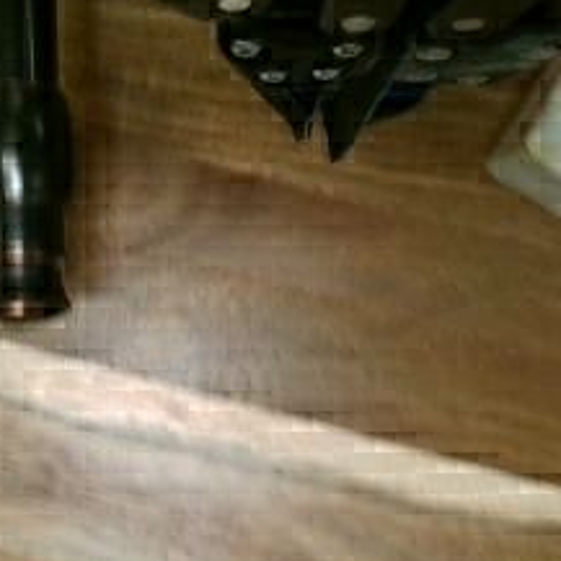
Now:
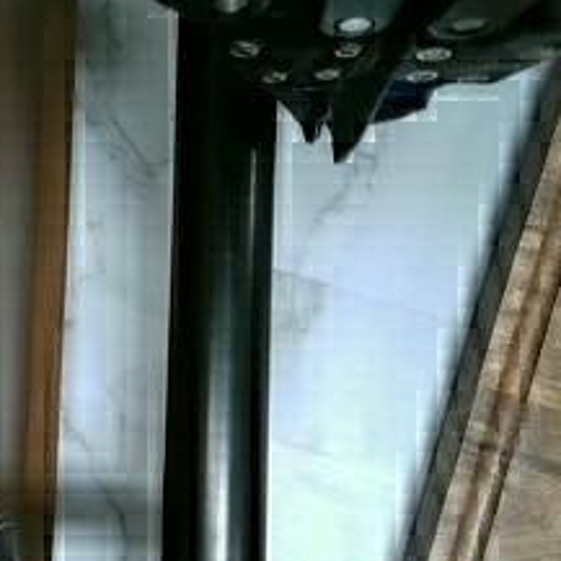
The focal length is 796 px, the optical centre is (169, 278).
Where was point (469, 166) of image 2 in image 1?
out of view
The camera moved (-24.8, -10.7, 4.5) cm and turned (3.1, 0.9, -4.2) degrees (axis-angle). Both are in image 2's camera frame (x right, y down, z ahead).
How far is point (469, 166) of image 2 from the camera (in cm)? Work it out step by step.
Same point in image 1: out of view, so can't triangulate
Estimated depth: about 23.3 cm
